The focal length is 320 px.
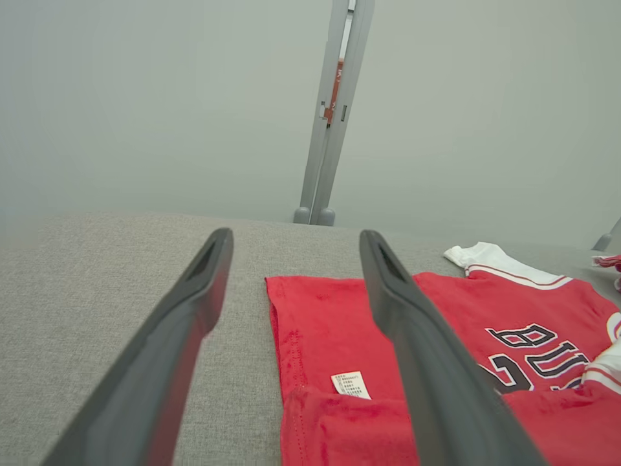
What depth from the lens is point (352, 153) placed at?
76.7 cm

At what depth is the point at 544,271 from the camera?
0.489m

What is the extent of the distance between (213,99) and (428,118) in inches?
19.47

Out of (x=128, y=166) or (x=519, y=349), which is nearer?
(x=519, y=349)

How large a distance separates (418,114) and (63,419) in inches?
31.20

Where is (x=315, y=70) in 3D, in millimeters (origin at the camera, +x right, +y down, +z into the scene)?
(11, -346, 654)

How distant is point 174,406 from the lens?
0.213 ft

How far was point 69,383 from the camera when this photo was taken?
0.222 meters

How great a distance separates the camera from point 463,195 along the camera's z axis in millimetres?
875

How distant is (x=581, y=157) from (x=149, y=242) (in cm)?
108.2

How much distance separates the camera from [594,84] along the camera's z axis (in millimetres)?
769

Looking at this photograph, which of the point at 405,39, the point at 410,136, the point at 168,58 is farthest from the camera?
the point at 410,136

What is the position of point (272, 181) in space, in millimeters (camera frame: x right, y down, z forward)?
(-95, -130, 771)

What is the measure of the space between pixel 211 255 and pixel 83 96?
0.735m

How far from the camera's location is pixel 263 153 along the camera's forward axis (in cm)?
73.2

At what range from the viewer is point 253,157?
0.731 m

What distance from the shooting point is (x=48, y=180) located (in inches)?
26.52

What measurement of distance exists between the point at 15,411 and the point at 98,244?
0.674 ft

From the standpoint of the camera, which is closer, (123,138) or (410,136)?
(123,138)

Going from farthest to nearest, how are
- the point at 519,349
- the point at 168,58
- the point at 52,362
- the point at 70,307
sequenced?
the point at 168,58 > the point at 519,349 > the point at 70,307 > the point at 52,362

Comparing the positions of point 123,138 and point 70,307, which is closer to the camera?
point 70,307

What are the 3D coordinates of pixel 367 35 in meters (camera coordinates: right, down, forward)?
(0.118, -0.406, 0.633)

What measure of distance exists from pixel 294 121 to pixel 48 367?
24.38 inches
